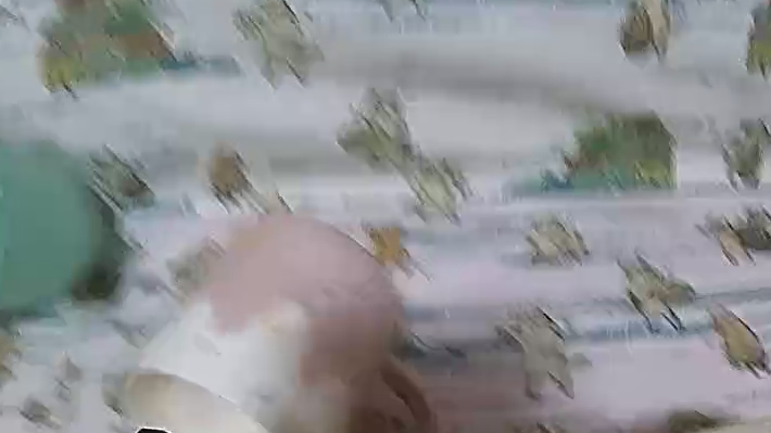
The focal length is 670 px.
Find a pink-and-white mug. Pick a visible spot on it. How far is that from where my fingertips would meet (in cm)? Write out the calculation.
Where the fingertips would meet: at (464, 417), depth ~ 13.1 cm
Pink-and-white mug: at (280, 351), depth ~ 20.6 cm
Forward = object depth - fingertip depth = 20.6 - 13.1 = 7.5 cm
Right of the fingertips ~ -5.9 cm
Down from the fingertips ~ -0.1 cm
Distance = sqrt(forward**2 + right**2 + down**2) = sqrt(7.5**2 + (-5.9)**2 + (-0.1)**2) = 9.5 cm
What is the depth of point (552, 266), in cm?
35.6
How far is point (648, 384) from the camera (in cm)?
29.3
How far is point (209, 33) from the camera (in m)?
0.315
